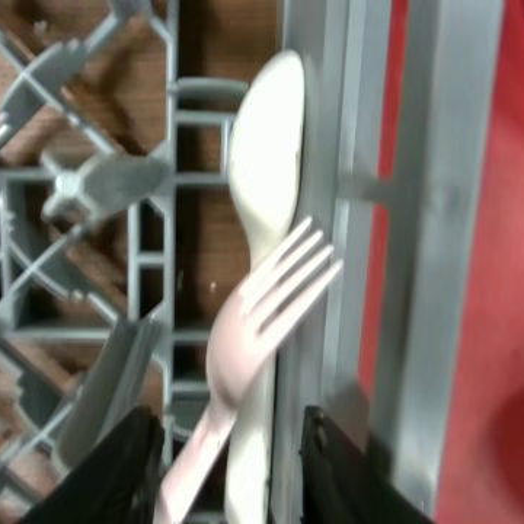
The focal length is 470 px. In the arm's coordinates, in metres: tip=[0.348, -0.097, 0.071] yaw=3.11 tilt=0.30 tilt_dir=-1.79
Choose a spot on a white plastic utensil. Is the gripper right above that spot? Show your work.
White plastic utensil: at (270, 300)
Spot straight below the gripper: (216, 329)
Error right in the picture ≈ 0.010 m
Error up in the picture ≈ 0.022 m
Picture right, in the arm's axes = (cos(yaw), sin(yaw)) = (cos(3.11), sin(3.11)) = (-1.000, 0.032)
Picture up, in the arm's axes = (-sin(yaw), cos(yaw)) = (-0.032, -1.000)
Move = error right · picture right + error up · picture up = 0.010 · (-1.000, 0.032) + 0.022 · (-0.032, -1.000) = (-0.011, -0.022) m
Target = tip + move = (0.348, -0.097) + (-0.011, -0.022) = (0.337, -0.119) m
Distance to move = √((-0.011)² + (-0.022)²) = 0.025 m
Lined up (within 0.02 m)? 0.025 ≥ 0.02, so no
